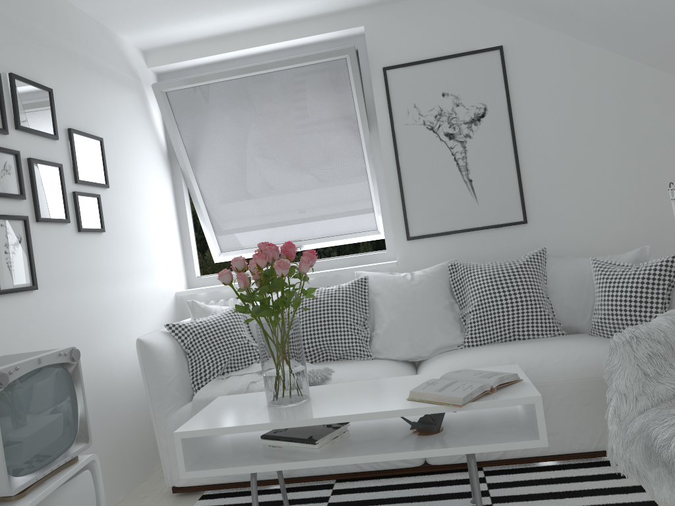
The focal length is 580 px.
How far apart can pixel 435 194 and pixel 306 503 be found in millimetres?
1930

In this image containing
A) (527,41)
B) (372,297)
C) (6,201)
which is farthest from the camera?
(527,41)

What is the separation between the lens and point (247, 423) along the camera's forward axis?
196 cm

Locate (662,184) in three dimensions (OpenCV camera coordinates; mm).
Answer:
(1880, -399, 3385)

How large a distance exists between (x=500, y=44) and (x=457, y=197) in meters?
0.95

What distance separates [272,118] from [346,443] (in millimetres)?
2359

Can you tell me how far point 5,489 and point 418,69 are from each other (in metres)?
2.98

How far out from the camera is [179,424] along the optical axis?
107 inches

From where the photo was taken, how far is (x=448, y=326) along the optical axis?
9.87 ft

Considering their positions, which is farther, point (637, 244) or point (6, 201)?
point (637, 244)

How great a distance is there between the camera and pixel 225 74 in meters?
3.60

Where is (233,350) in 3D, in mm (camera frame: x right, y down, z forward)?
(-541, 507, 3029)

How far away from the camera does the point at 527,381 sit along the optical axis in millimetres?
1975

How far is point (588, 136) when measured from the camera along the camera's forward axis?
3435mm

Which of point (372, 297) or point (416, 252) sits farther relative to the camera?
point (416, 252)

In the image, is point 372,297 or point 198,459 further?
point 372,297

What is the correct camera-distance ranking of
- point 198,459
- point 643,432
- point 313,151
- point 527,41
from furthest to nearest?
point 313,151 → point 527,41 → point 198,459 → point 643,432

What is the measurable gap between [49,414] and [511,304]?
210 cm

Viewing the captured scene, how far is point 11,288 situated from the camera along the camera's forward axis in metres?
2.25

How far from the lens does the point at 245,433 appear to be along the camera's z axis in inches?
91.2

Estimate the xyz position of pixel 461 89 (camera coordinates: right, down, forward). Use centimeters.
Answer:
(75, -98, 352)

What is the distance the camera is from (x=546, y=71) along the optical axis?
3.46 meters

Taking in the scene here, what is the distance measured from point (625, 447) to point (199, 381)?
1.99 m
